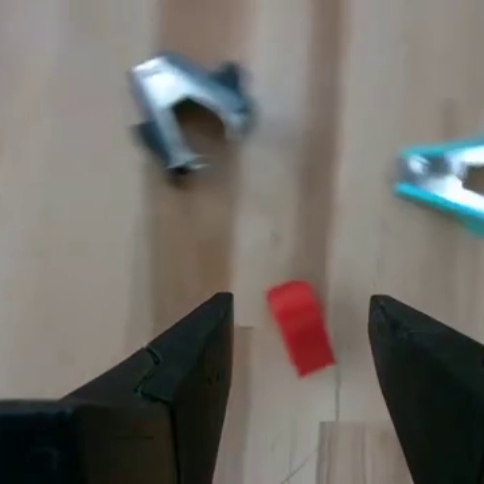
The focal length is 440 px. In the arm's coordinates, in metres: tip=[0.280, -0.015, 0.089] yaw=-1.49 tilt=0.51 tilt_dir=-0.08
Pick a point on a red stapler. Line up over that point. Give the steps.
Red stapler: at (299, 327)
Spot straight below the gripper: (274, 319)
Offset right in the image ≈ 0.010 m
Offset up in the image ≈ -0.004 m
Image right, in the arm's axes = (cos(yaw), sin(yaw)) = (cos(-1.49), sin(-1.49)) = (0.081, -0.997)
Image up, in the arm's axes = (-sin(yaw), cos(yaw)) = (0.997, 0.081)
Move = offset right × image right + offset up × image up = 0.010 × (0.081, -0.997) + (-0.004) × (0.997, 0.081) = (-0.003, -0.010) m
Target = tip + move = (0.280, -0.015) + (-0.003, -0.010) = (0.277, -0.025) m
Length of the move = √((-0.003)² + (-0.010)²) = 0.010 m
Lined up to begin with (within 0.02 m)? 0.010 < 0.02, so yes
